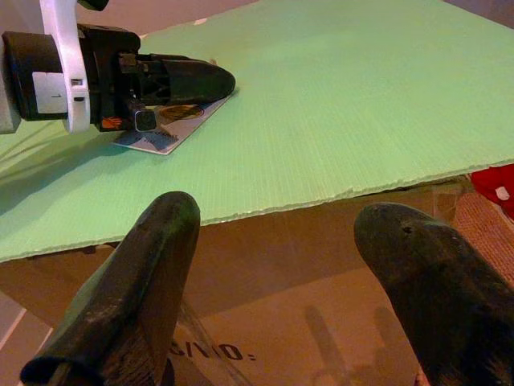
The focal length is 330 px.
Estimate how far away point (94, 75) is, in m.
0.194
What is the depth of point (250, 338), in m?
0.374
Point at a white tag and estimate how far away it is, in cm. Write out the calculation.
Position in the image: (49, 84)
Edges: (48, 73), (51, 113)
Size in pixels = √((51 - 48)² + (113 - 73)²) = 40 px
Actual size ≈ 2.2 cm
Depth = focal length × actual size / size in pixels = 330 × 2.2 / 40 = 18.2 cm
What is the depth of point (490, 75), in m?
0.186
